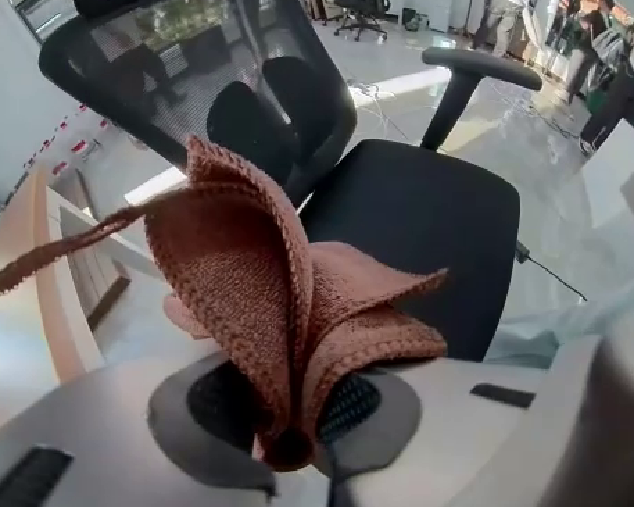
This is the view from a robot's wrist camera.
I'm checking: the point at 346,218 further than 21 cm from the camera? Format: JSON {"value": true}
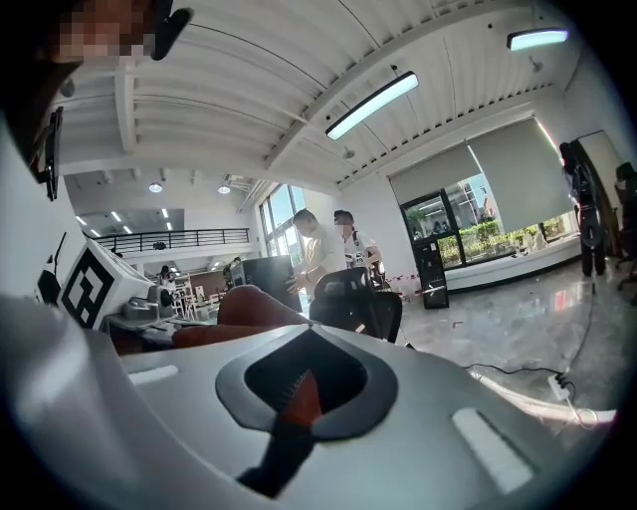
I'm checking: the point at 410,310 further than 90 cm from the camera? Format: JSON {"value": true}
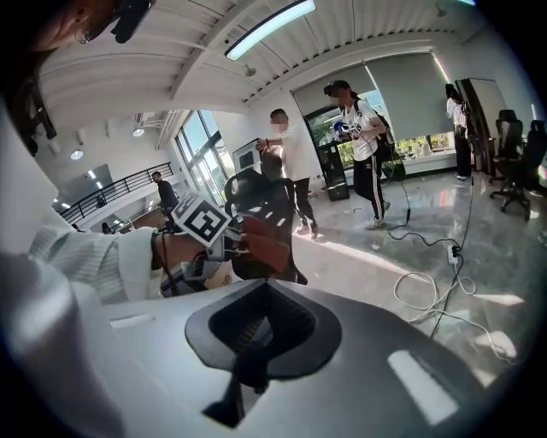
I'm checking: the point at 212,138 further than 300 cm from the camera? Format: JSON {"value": true}
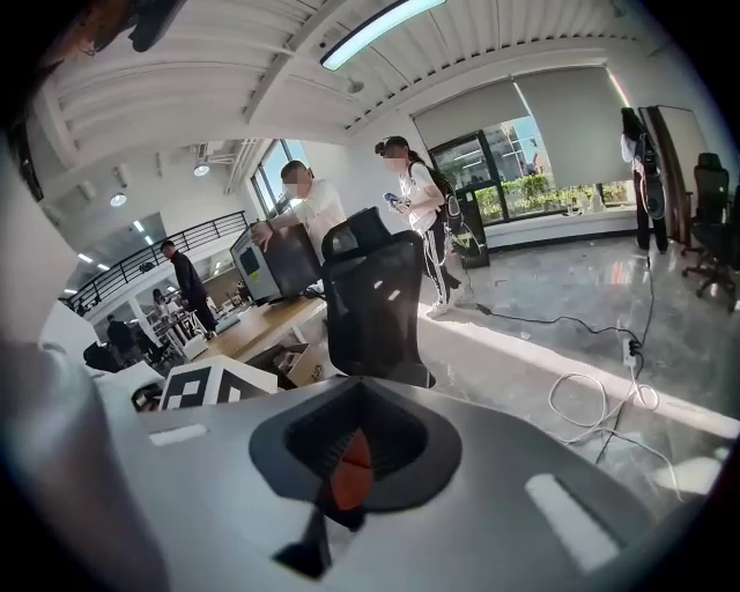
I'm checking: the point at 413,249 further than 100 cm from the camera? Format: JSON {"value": false}
